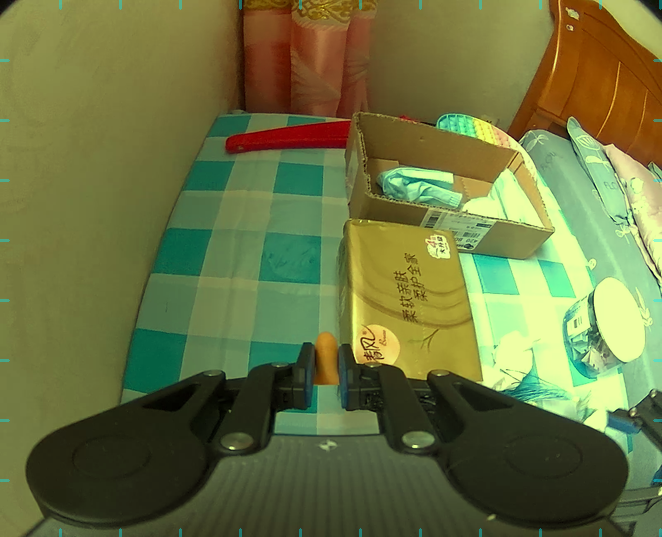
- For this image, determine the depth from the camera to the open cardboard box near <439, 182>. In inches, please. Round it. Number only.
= 12
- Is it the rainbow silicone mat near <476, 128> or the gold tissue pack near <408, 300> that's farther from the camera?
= rainbow silicone mat
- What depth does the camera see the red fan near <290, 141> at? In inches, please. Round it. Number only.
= 15
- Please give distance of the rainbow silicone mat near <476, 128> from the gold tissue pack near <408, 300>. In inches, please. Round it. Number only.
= 17
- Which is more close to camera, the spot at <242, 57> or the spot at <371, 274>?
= spot at <371, 274>
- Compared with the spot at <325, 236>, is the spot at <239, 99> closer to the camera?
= nope
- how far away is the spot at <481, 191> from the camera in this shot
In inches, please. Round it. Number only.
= 15
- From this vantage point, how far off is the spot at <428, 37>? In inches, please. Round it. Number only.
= 31
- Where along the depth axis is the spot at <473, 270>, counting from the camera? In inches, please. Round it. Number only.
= 12
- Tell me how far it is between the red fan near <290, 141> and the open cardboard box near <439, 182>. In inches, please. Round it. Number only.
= 8
